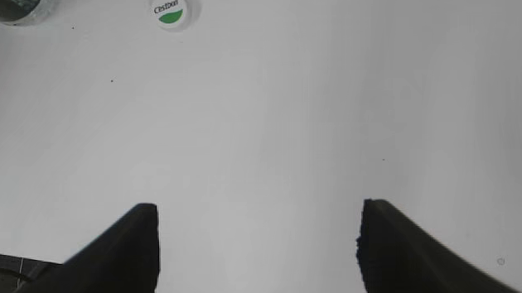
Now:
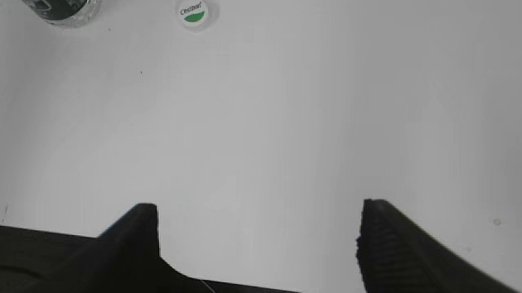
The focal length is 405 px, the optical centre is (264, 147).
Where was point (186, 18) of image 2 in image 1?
[161, 18]
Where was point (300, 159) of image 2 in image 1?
[291, 188]
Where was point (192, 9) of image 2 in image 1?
[168, 7]
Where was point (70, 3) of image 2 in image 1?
[21, 4]
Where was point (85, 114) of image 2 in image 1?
[50, 129]
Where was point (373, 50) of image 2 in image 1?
[381, 62]
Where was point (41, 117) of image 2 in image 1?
[1, 131]
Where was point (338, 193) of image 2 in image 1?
[331, 227]
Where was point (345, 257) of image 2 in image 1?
out of view
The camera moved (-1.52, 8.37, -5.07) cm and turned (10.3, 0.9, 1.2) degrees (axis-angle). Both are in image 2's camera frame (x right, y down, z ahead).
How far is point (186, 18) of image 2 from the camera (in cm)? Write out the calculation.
Match in image 1: (161, 18)
Lens distortion: small
With the camera's turn undone = (161, 18) rotated by (-10.3, -0.9, -1.2) degrees = (156, 96)
Shift in y = 96 - 18 = 78 px
Pixels from centre = 96 - 147 = -51 px
Depth = (focal length · move down - pixels from centre · move ahead) / shift = (405 · 8.37 - (-51) · (-5.07)) / 78 = (3389.85 - 258.57) / 78 = 3131.28 / 78 = 40.1 cm
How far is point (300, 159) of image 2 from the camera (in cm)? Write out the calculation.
Match in image 1: (291, 188)
Lens distortion: small
With the camera's turn undone = (291, 188) rotated by (-10.3, -0.9, -1.2) degrees = (287, 263)
Shift in y = 263 - 159 = 104 px
Pixels from centre = 263 - 147 = 116 px
Depth = (focal length · move down - pixels from centre · move ahead) / shift = (405 · 8.37 - 116 · (-5.07)) / 104 = (3389.85 - (-588.12)) / 104 = 3977.97 / 104 = 38.2 cm
